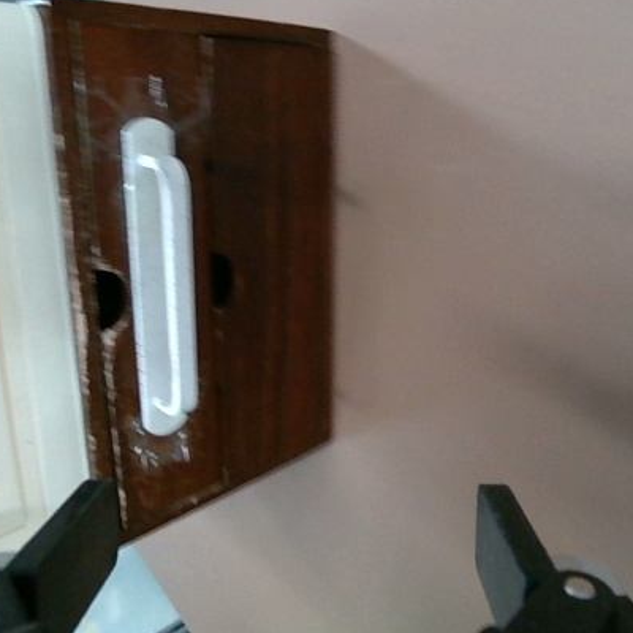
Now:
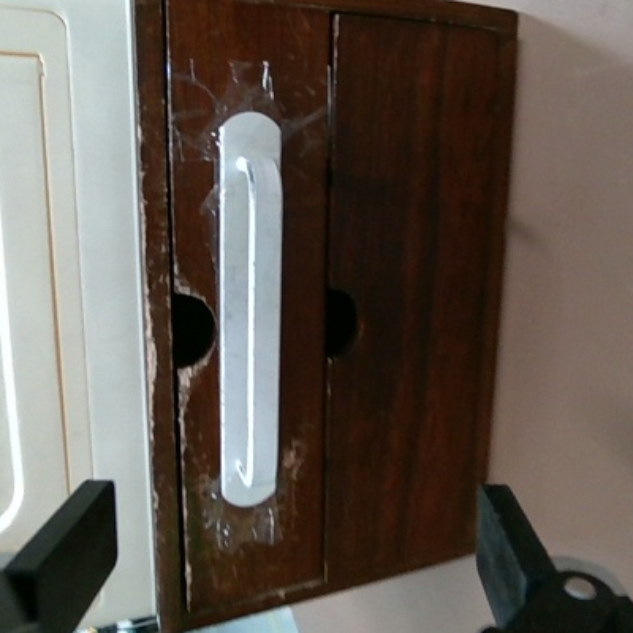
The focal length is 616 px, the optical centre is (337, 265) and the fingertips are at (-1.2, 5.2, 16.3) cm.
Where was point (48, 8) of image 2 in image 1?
out of view
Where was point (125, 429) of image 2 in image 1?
[61, 389]
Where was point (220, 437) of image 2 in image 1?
[139, 382]
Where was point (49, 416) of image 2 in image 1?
out of view
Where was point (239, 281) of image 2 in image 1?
[151, 255]
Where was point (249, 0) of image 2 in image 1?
[138, 27]
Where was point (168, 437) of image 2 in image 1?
[99, 389]
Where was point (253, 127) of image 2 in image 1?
[150, 130]
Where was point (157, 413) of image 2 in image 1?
[90, 371]
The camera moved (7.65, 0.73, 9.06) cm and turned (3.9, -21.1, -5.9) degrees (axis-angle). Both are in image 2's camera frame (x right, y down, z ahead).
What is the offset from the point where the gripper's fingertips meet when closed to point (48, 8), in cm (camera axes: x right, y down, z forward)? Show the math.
Same point in image 1: out of view, so can't triangulate
Depth ≈ 27.0 cm
Right of the camera ≈ -12.8 cm
Down from the camera ≈ -11.4 cm
From the fingertips = (right, down, depth) - fingertips = (-12.8, -11.4, 27.0) - (-1.2, 5.2, 16.3) = (-11.6, -16.6, 10.7) cm
Would closing now pinch that exact spot? no
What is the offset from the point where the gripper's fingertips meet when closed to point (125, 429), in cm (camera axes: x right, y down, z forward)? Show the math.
Same point in image 1: (61, 389)
Lens distortion: small
With the camera's turn undone = (61, 389) rotated by (-3.9, 21.1, 5.9) degrees = (290, 405)
Parallax in x = 290 - 125 = 165 px
Pixels from centre = 290 - 337 = -47 px
Depth = (focal length × move right - pixels from centre × move ahead) / parallax = (616 × 7.65 - (-47) × 9.06) / 165 = (4712.4 - (-425.82)) / 165 = 5138.22 / 165 = 31.1 cm
Right of the camera = (x - centre x) × depth / focal length = (125 - 337) × 31.1 / 616 = -10.7 cm
Down from the camera = (y - centre y) × depth / focal length = (429 - 265) × 31.1 / 616 = 8.3 cm
From the fingertips = (right, down, depth) - fingertips = (-10.7, 8.3, 31.1) - (-1.2, 5.2, 16.3) = (-9.5, 3.1, 14.8) cm
Would closing now pinch that exact spot? no
